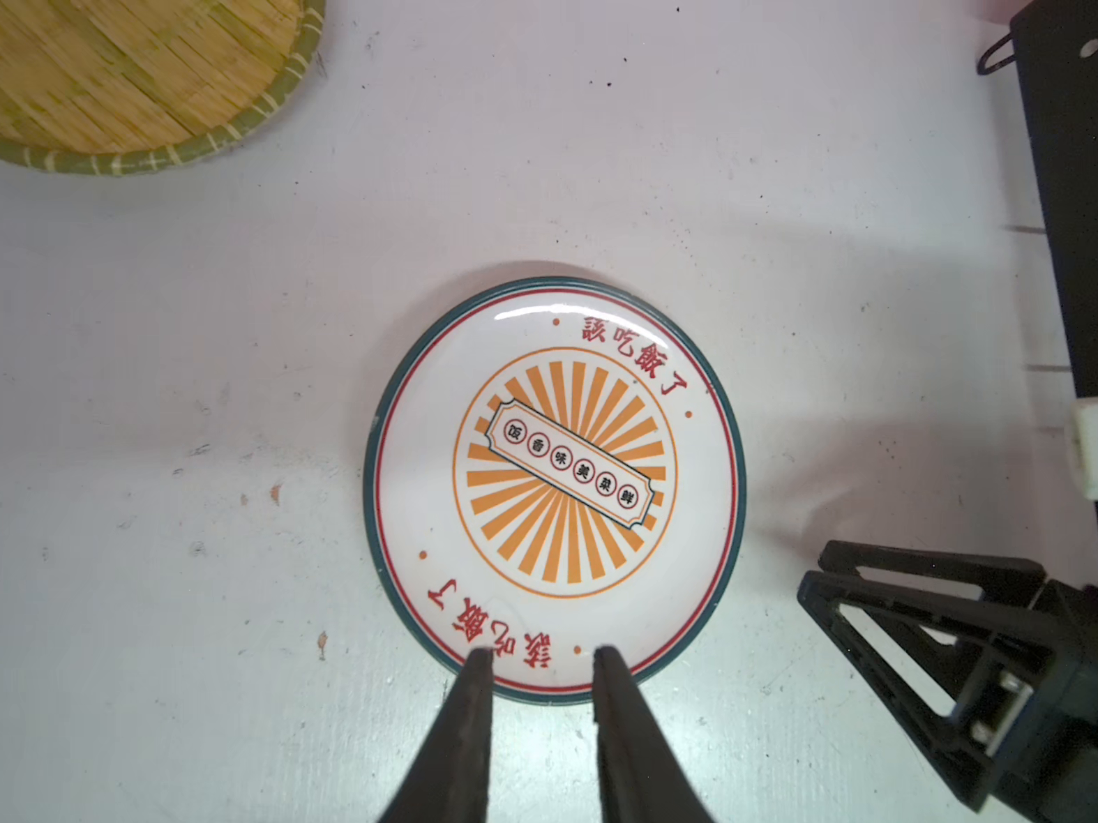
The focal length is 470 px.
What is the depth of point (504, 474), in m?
0.225
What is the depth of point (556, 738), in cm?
21.5
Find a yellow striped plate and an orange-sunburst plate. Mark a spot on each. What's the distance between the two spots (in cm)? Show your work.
Yellow striped plate: at (87, 71), depth ≈ 19.8 cm
Orange-sunburst plate: at (554, 478), depth ≈ 23.0 cm
Gap in the image plane ≈ 25.9 cm
Depth gap = 23.0 - 19.8 = 3.2 cm
Straight-line distance = sqrt(gap in the image plane^2 + depth gap^2) = sqrt(25.9^2 + 3.2^2) = 26.1 cm
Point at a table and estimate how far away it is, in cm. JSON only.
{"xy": [87, 434], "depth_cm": 19.0}
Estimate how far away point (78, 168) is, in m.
0.181
